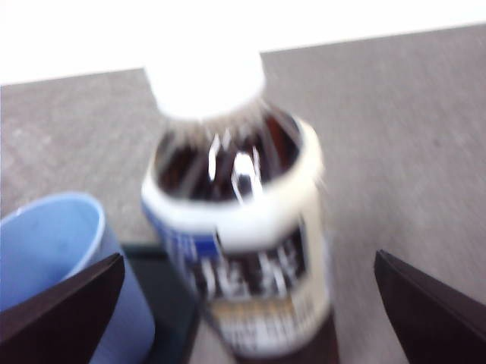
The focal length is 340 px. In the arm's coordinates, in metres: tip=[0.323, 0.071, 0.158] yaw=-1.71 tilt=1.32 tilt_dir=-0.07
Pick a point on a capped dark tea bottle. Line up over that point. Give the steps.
Capped dark tea bottle: pixel (239, 251)
Where the gripper would land: (251, 262)
Error right in the image: about 0.000 m
Error up in the image: about -0.008 m (as if seen from straight overhead; perspective puts the point's pixel above the landing spot)
Image right, in the arm's axes = (cos(yaw), sin(yaw)) = (cos(-1.71), sin(-1.71)) = (-0.139, -0.990)
Image up, in the arm's axes = (-sin(yaw), cos(yaw)) = (0.990, -0.139)
Move = error right * image right + error up * image up = 0.000 * (-0.139, -0.990) + (-0.008) * (0.990, -0.139) = (-0.008, 0.001) m
Goal = tip + move = (0.323, 0.071) + (-0.008, 0.001) = (0.315, 0.072) m
Distance to move = sqrt((-0.008)^2 + 0.001^2) = 0.008 m
Lined up already (within 0.02 m)? 0.008 < 0.02, so yes
